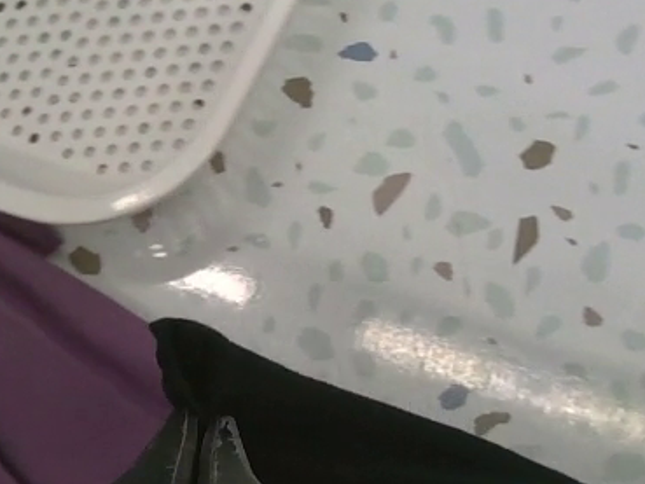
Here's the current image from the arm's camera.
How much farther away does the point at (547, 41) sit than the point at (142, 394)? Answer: 0.081 m
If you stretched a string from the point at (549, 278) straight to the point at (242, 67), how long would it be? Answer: 0.192 m
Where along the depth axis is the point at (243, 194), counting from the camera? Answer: 0.368 m
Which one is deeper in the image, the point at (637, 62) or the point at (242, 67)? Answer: The point at (637, 62)
